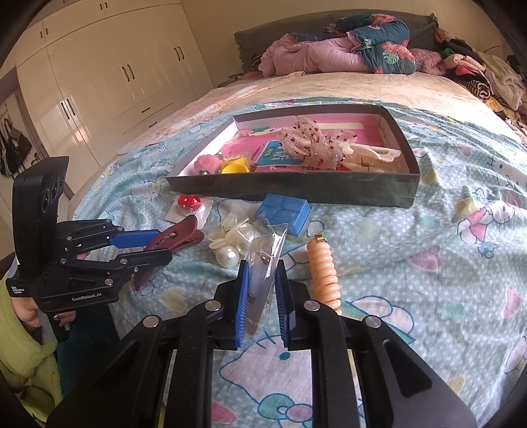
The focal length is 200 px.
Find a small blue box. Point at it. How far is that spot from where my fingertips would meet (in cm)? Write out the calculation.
Where the fingertips would meet: at (263, 272), depth ≈ 12.9 cm
Small blue box: at (293, 211), depth ≈ 16.3 cm
Ahead = object depth − fingertip depth = 16.3 − 12.9 = 3.4 cm
Right of the fingertips ≈ 2.5 cm
Down from the fingertips ≈ -4.1 cm
Straight-line distance = √(ahead² + right² + down²) = √(3.4² + 2.5² + (-4.1)²) = 5.9 cm
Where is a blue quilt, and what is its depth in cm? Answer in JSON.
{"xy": [423, 287], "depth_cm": 10.6}
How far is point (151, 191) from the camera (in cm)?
31.2
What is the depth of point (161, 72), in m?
1.778
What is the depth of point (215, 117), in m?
0.632
